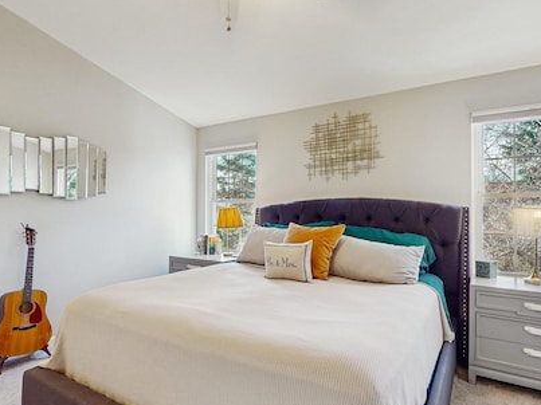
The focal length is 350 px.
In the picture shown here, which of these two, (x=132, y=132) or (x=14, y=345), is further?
(x=132, y=132)

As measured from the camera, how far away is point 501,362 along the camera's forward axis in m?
2.09

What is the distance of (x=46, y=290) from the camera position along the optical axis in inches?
119

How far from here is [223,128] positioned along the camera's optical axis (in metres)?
4.22

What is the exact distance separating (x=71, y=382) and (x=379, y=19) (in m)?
2.63

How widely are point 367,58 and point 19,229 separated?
9.90 feet

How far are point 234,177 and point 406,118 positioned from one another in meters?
2.09

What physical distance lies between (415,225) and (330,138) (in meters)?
1.18

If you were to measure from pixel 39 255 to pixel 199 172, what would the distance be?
1966 mm

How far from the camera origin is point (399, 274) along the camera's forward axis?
2.14 metres

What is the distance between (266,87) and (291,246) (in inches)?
65.9

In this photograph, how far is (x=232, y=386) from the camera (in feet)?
3.71

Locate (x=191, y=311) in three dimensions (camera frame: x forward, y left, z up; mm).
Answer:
(1463, 324, -459)

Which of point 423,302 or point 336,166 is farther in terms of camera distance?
point 336,166

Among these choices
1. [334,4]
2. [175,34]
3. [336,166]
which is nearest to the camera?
[334,4]

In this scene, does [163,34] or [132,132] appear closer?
[163,34]

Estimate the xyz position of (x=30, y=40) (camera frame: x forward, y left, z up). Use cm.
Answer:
(296, 189, 127)

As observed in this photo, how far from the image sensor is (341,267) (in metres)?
2.37

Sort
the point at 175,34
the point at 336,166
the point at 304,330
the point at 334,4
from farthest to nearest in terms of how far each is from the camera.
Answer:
1. the point at 336,166
2. the point at 175,34
3. the point at 334,4
4. the point at 304,330

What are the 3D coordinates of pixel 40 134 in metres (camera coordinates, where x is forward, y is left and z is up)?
(3.02, 1.86, 0.55)

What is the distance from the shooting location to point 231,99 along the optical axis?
3626mm

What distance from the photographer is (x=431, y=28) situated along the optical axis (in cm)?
223

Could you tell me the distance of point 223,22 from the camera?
2553 mm
